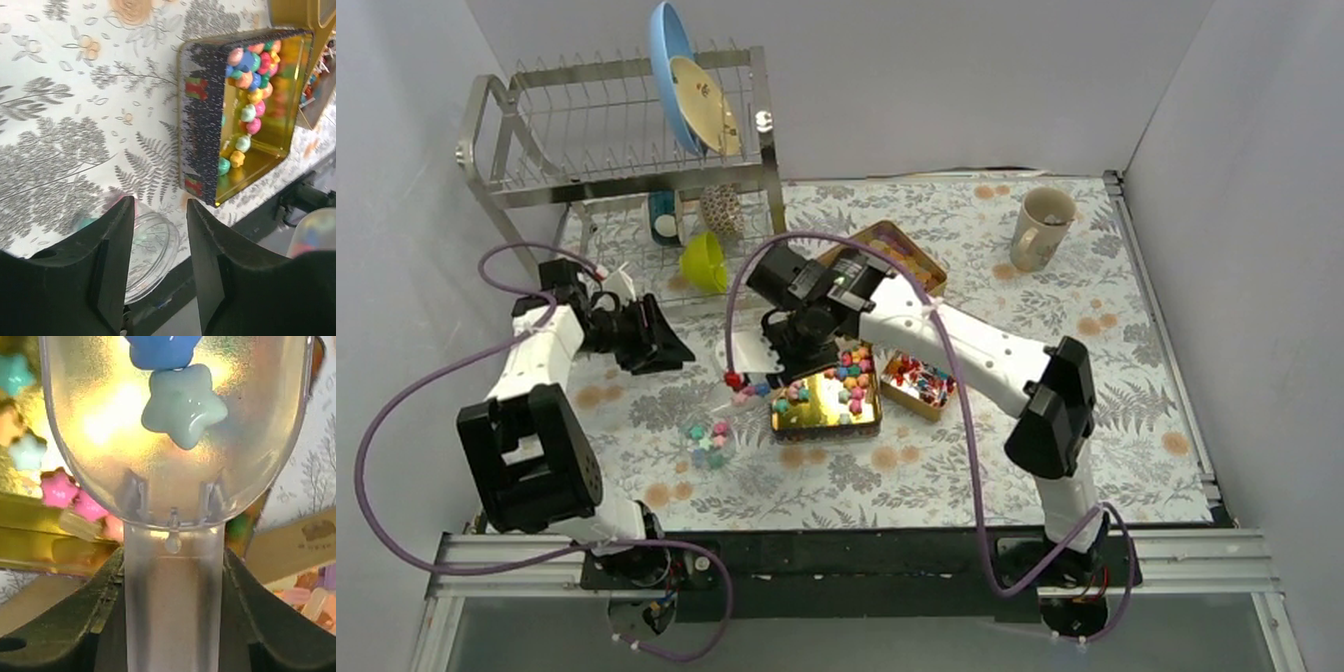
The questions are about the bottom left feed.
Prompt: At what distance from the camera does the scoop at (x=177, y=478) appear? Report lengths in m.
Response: 0.103 m

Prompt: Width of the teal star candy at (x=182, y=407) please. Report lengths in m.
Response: 0.016 m

